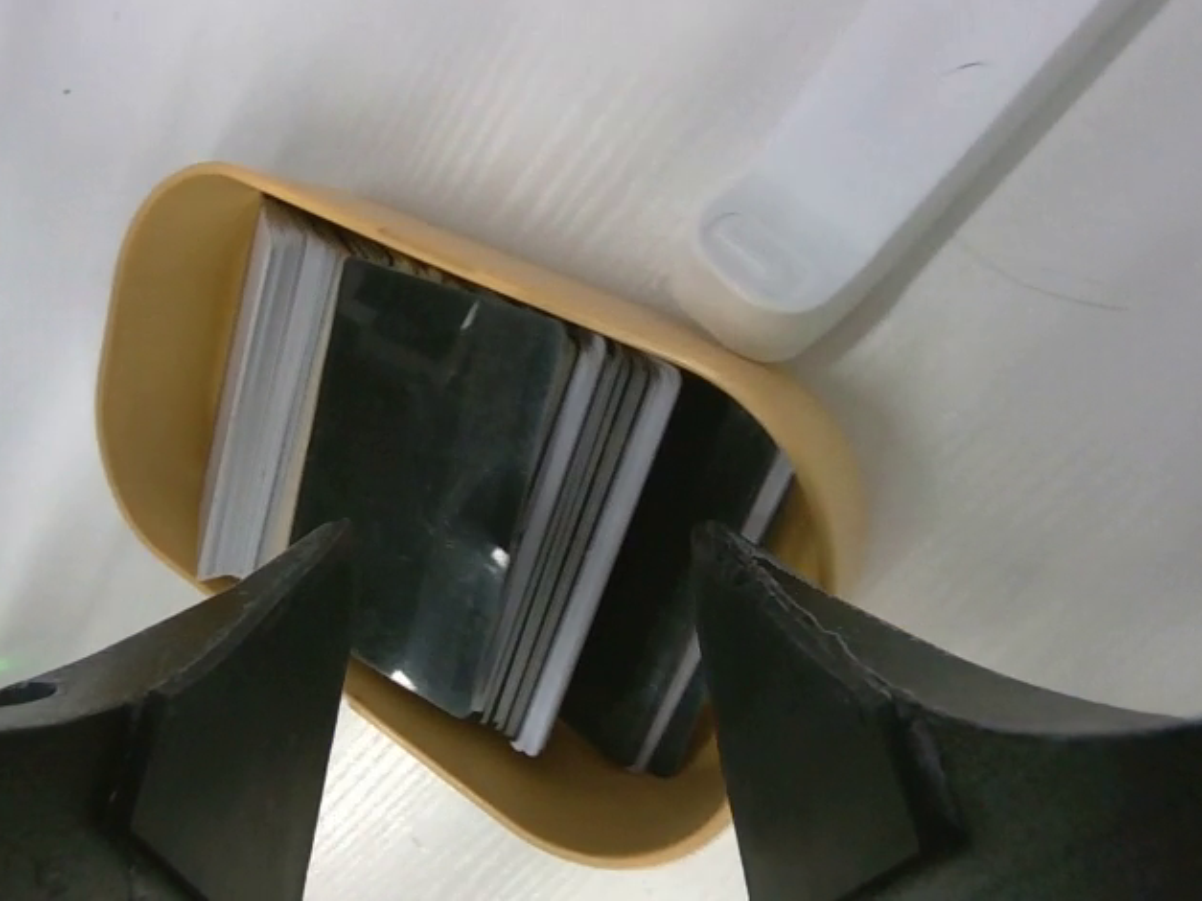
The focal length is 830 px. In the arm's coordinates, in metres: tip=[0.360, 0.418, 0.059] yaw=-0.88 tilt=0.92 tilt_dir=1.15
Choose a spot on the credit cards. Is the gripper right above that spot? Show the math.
Credit cards: at (434, 462)
Going straight down, the gripper lands at: (553, 526)
Error right in the image ≈ -0.025 m
Error up in the image ≈ 0.012 m
Image right, in the arm's axes = (cos(yaw), sin(yaw)) = (cos(-0.88), sin(-0.88)) = (0.637, -0.771)
Image up, in the arm's axes = (-sin(yaw), cos(yaw)) = (0.771, 0.637)
Move = error right × image right + error up × image up = -0.025 × (0.637, -0.771) + 0.012 × (0.771, 0.637) = (-0.007, 0.027) m
Goal = tip + move = (0.360, 0.418) + (-0.007, 0.027) = (0.353, 0.445) m
Length of the move = √((-0.007)² + 0.027²) = 0.028 m
Lined up (within 0.02 m)? 0.028 ≥ 0.02, so no
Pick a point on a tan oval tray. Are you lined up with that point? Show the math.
Tan oval tray: at (163, 365)
Going straight down, the gripper lands at: (553, 526)
Error right in the image ≈ -0.126 m
Error up in the image ≈ 0.031 m
Image right, in the arm's axes = (cos(yaw), sin(yaw)) = (cos(-0.88), sin(-0.88)) = (0.637, -0.771)
Image up, in the arm's axes = (-sin(yaw), cos(yaw)) = (0.771, 0.637)
Move = error right × image right + error up × image up = -0.126 × (0.637, -0.771) + 0.031 × (0.771, 0.637) = (-0.056, 0.117) m
Goal = tip + move = (0.360, 0.418) + (-0.056, 0.117) = (0.304, 0.535) m
Length of the move = √((-0.056)² + 0.117²) = 0.130 m
Lined up (within 0.02 m)? 0.130 ≥ 0.02, so no
